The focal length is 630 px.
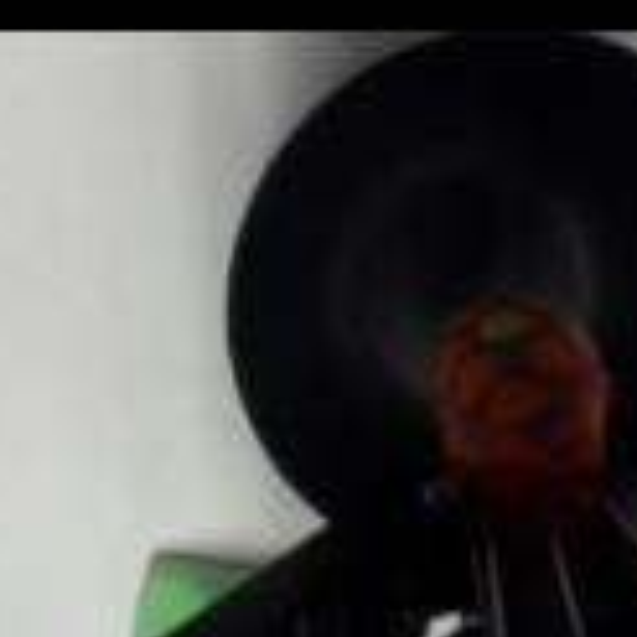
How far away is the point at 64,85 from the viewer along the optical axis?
0.832ft

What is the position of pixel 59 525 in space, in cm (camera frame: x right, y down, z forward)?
(-11.1, 9.1, 27.9)

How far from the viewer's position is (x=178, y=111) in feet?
0.828

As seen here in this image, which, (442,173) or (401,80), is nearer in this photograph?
(401,80)

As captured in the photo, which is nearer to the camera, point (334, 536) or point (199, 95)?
point (334, 536)

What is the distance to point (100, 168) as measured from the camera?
257 mm

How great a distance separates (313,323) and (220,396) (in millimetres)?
56

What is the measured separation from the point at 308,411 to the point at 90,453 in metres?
0.107

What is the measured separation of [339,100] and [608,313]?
0.141 meters

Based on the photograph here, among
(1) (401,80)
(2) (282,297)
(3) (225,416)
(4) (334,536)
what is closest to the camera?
(4) (334,536)

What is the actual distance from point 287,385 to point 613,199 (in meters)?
0.144

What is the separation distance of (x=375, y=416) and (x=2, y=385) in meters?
0.154

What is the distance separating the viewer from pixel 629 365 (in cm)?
24.1

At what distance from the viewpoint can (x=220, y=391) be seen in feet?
0.876

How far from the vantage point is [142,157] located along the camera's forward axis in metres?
0.256

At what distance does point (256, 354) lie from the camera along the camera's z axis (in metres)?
0.208

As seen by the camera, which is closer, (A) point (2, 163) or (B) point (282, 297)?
(B) point (282, 297)

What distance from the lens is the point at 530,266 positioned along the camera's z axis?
25.1 centimetres

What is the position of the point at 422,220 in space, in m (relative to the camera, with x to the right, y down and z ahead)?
(0.042, -0.039, 0.250)

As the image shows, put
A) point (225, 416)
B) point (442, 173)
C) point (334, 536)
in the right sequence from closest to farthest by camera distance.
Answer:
1. point (334, 536)
2. point (442, 173)
3. point (225, 416)

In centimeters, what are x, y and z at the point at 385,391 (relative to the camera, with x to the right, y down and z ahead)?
(2.8, 3.0, 25.6)

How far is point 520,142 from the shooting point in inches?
9.45

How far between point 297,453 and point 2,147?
164 mm
